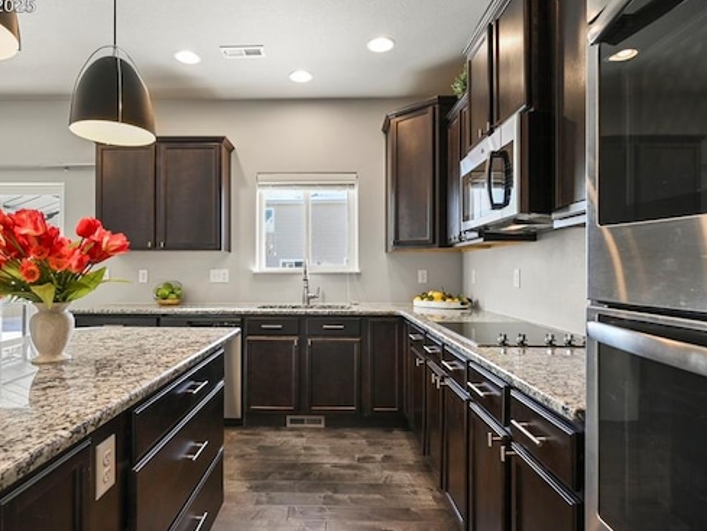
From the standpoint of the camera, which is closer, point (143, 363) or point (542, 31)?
point (143, 363)

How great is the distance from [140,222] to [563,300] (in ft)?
10.7

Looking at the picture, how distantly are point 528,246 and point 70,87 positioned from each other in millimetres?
4029

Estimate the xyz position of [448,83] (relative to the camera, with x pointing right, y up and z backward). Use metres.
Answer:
(0.81, 1.58, -3.93)

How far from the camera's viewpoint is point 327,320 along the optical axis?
140 inches

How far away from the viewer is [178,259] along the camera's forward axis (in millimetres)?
4121

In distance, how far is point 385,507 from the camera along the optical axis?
2.35 m

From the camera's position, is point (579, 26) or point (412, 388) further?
point (412, 388)

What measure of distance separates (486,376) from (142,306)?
3354 millimetres

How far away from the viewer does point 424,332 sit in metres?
2.83

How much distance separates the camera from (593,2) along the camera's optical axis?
0.89m

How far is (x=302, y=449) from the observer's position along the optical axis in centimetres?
311

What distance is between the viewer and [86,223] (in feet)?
4.41

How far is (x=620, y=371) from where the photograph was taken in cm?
82

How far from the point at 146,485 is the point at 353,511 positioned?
1.41 metres

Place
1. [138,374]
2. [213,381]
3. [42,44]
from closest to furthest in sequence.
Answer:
[138,374]
[213,381]
[42,44]

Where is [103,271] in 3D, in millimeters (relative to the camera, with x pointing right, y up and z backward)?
(-793, -18, -1348)

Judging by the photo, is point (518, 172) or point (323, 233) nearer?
point (518, 172)

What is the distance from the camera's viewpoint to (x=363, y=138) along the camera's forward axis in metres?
4.22

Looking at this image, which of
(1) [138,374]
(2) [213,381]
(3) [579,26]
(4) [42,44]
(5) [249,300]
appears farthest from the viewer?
(5) [249,300]

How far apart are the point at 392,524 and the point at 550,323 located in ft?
4.39

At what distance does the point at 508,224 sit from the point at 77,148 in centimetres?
395

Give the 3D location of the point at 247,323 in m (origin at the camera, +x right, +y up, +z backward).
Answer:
(-0.86, -0.47, -3.51)
